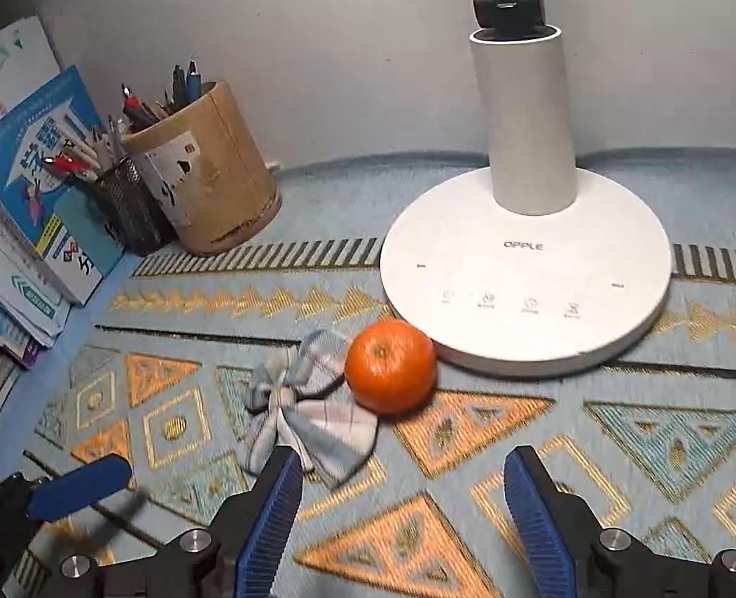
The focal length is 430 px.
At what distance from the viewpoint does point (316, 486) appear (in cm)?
17.4

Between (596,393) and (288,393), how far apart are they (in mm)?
138

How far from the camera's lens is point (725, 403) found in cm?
13.3

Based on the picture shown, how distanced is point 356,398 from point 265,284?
131mm

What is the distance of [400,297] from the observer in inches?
8.34

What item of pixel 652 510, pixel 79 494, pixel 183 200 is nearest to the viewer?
pixel 652 510

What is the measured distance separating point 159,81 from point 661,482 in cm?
45.6

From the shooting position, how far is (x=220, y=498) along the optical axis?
18.3 cm

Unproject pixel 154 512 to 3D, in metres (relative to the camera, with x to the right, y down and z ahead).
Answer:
(-0.115, 0.108, 0.187)

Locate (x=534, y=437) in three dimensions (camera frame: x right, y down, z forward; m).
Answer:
(0.067, 0.055, 0.158)

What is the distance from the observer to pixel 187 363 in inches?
10.11

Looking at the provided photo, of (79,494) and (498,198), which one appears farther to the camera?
(498,198)

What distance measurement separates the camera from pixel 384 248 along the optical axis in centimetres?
24.1

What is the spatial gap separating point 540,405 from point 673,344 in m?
0.07

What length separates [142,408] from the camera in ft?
0.80

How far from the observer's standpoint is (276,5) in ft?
0.84

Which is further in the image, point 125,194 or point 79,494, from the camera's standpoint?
point 125,194

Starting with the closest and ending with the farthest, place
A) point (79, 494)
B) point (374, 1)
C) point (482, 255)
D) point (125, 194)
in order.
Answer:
point (79, 494), point (482, 255), point (374, 1), point (125, 194)

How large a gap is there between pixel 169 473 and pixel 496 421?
17.1cm

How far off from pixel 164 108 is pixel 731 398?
41.1 cm

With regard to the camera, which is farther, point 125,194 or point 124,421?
point 125,194

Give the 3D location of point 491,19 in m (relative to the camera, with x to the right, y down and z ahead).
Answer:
(0.054, -0.132, 0.164)

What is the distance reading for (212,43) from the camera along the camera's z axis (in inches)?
11.41
